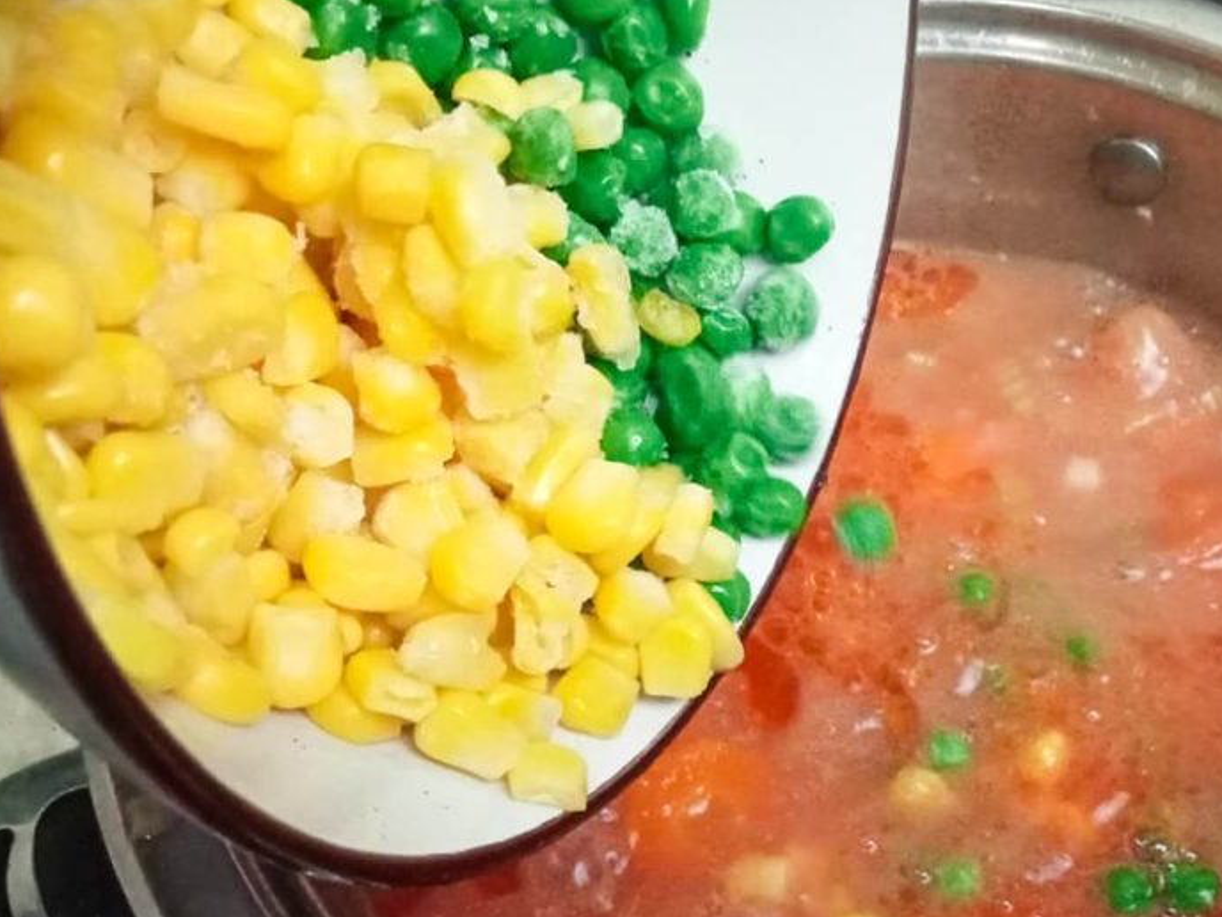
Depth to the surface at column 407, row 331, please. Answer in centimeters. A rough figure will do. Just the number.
23

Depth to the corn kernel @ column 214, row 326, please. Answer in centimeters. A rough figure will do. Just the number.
22

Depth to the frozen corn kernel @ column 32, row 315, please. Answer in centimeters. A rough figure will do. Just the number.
19

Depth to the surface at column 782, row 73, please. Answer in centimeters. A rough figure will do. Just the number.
27

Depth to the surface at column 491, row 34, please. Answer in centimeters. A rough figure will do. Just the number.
26

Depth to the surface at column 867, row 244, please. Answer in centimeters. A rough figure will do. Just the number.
27

